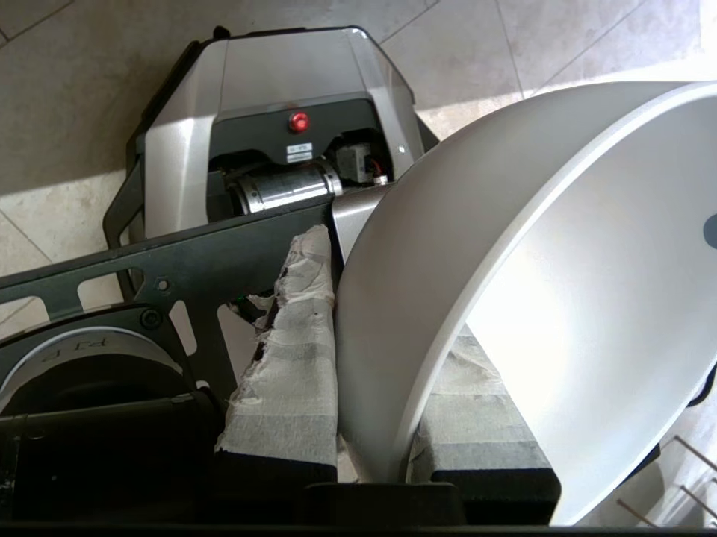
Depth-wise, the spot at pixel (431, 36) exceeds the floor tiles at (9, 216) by 12.6 in.
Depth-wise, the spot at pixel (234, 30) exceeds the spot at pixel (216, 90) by 8.5 in.
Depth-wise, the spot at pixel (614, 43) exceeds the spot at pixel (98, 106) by 23.0 in.
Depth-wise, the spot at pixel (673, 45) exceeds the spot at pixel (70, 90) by 29.0 in.
